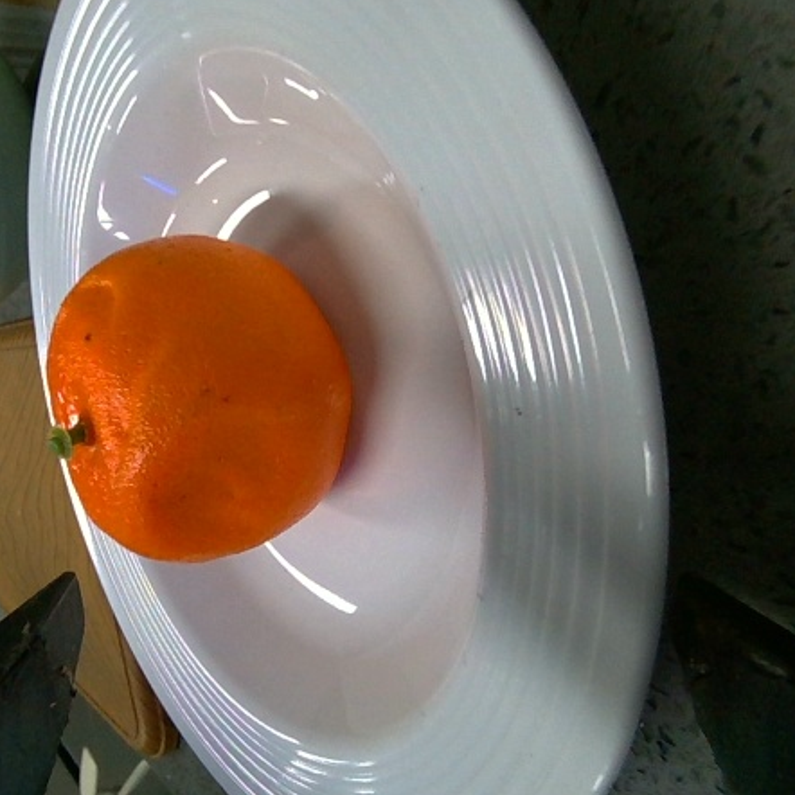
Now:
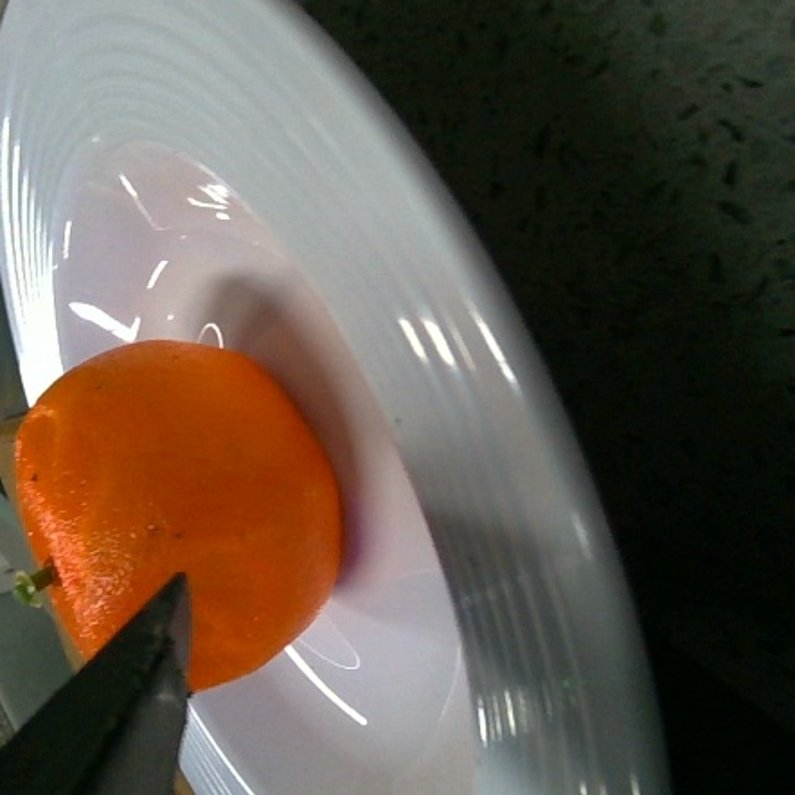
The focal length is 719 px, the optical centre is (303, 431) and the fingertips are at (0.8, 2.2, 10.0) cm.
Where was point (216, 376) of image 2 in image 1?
[265, 272]
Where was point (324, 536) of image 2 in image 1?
[336, 432]
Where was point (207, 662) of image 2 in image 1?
[221, 529]
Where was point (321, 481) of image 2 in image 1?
[342, 381]
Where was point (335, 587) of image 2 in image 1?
[331, 486]
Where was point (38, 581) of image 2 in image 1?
[73, 436]
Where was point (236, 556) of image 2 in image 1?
[269, 429]
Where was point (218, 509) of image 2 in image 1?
[262, 381]
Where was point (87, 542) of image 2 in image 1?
[140, 395]
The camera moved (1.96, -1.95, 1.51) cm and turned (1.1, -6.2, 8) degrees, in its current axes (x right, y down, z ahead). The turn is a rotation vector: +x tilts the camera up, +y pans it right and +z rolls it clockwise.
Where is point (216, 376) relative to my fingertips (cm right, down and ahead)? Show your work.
Match in image 1: (265, 272)
Lens distortion: small
Without the rotation = (265, 272) rotated by (-1.1, 6.2, -8) degrees = (322, 288)
Shift in x = 322 - 216 = 106 px
Pixels from centre = 322 - 303 = 19 px
Depth = (focal length × move right - pixels from centre × move ahead) / shift = (719 × 1.96 - 19 × 1.51) / 106 = (1409.24 - 28.69) / 106 = 1380.55 / 106 = 13.0 cm
Right of the camera = (x - centre x) × depth / focal length = (216 - 303) × 13.0 / 719 = -1.6 cm
Down from the camera = (y - centre y) × depth / focal length = (376 - 431) × 13.0 / 719 = -1.0 cm
Offset = (right, down, depth) - fingertips = (-1.6, -1.0, 13.0) - (0.8, 2.2, 10.0) = (-2.4, -3.2, 3.0) cm
Would the fingertips close on that exact spot? no
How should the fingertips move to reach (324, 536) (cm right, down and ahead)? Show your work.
Match in image 1: (336, 432)
Lens distortion: small
Without the rotation = (336, 432) rotated by (-1.1, 6.2, -8) degrees = (415, 436)
Shift in y = 436 - 536 = -100 px
Pixels from centre = 436 - 431 = 5 px
Depth = (focal length × move down - pixels from centre × move ahead) / shift = (719 × (-1.95) - 5 × 1.51) / (-100) = (-1402.05 - 7.55) / (-100) = -1409.6 / (-100) = 14.1 cm
Right of the camera = (x - centre x) × depth / focal length = (324 - 303) × 14.1 / 719 = 0.4 cm
Down from the camera = (y - centre y) × depth / focal length = (536 - 431) × 14.1 / 719 = 2.1 cm
Offset = (right, down, depth) - fingertips = (0.4, 2.1, 14.1) - (0.8, 2.2, 10.0) = (-0.4, -0.1, 4.1) cm
Would the fingertips close on that exact spot? no
